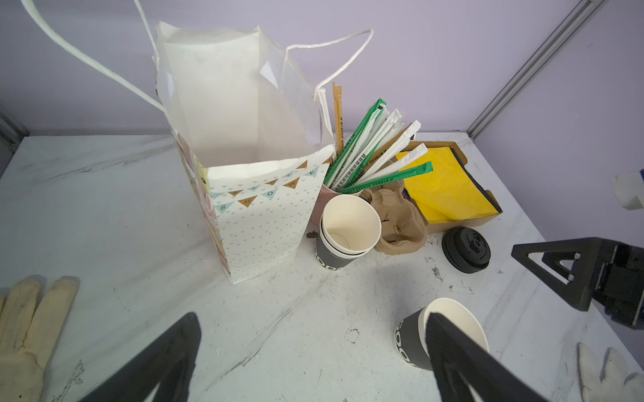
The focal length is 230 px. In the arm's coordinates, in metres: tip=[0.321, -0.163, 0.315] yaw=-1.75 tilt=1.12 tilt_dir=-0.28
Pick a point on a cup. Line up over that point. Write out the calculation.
Cup: at (410, 331)
Going straight down, the gripper lands at: (275, 365)
Gap right in the image ≈ 0.185 m
Gap up in the image ≈ 0.034 m
Image right, in the arm's axes = (cos(yaw), sin(yaw)) = (cos(-1.75), sin(-1.75)) = (-0.178, -0.984)
Image up, in the arm's axes = (-sin(yaw), cos(yaw)) = (0.984, -0.178)
Move = gap right × image right + gap up × image up = 0.185 × (-0.178, -0.984) + 0.034 × (0.984, -0.178) = (0.001, -0.188) m
Target = tip + move = (0.321, -0.163) + (0.001, -0.188) = (0.322, -0.351) m
Length of the move = √(0.001² + (-0.188)²) = 0.188 m
Lined up before moving (within 0.02 m)? 0.188 ≥ 0.02, so no
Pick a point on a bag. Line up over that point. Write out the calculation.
Bag: at (247, 113)
Going straight down, the gripper lands at: (275, 365)
Gap right in the image ≈ -0.085 m
Gap up in the image ≈ 0.320 m
Image right, in the arm's axes = (cos(yaw), sin(yaw)) = (cos(-1.75), sin(-1.75)) = (-0.178, -0.984)
Image up, in the arm's axes = (-sin(yaw), cos(yaw)) = (0.984, -0.178)
Move = gap right × image right + gap up × image up = -0.085 × (-0.178, -0.984) + 0.320 × (0.984, -0.178) = (0.330, 0.027) m
Target = tip + move = (0.321, -0.163) + (0.330, 0.027) = (0.651, -0.136) m
Length of the move = √(0.330² + 0.027²) = 0.331 m
Lined up before moving (within 0.02 m)? 0.331 ≥ 0.02, so no
